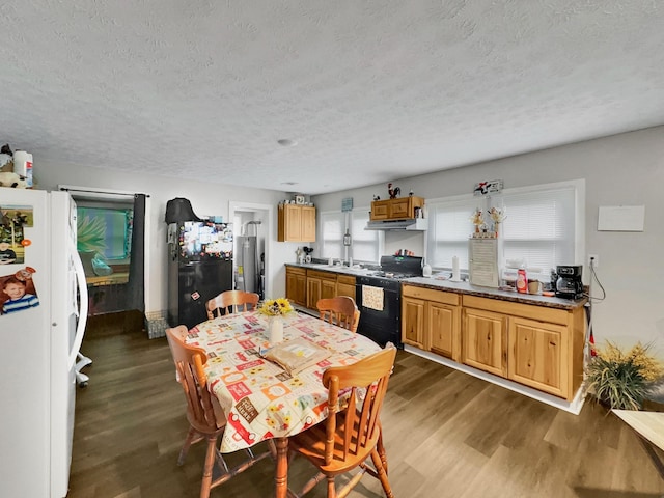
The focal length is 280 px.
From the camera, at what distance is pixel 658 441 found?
41.1 inches

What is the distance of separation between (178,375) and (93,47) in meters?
1.71

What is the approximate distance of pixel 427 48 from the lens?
1398 mm

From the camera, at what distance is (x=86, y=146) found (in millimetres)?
2904

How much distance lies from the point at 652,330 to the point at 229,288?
15.1 feet

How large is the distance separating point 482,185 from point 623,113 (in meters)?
1.35

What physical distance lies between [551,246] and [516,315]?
0.91 metres

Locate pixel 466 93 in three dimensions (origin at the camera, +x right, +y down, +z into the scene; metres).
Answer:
(0.88, -1.02, 1.84)

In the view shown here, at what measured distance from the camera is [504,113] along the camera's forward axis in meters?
2.11

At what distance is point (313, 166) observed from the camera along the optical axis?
3619 mm

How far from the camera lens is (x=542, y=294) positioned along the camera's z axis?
2.71 metres

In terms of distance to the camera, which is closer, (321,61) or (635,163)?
(321,61)

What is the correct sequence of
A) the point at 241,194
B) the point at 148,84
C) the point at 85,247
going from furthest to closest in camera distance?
the point at 241,194 > the point at 85,247 > the point at 148,84

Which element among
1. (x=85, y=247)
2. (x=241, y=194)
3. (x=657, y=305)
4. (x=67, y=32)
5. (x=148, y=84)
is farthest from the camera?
(x=241, y=194)

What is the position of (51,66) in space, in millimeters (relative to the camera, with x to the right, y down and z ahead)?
(-1545, -1003, 1544)

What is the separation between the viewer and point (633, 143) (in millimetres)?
2402

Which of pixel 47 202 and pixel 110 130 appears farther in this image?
pixel 110 130

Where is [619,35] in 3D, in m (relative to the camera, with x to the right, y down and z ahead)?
(1.33, -0.98, 1.29)

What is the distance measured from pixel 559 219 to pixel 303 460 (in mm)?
3163

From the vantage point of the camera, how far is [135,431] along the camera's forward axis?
205 centimetres

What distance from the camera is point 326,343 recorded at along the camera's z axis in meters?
1.76

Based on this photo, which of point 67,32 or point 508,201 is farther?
point 508,201

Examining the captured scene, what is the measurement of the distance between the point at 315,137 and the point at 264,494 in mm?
2634
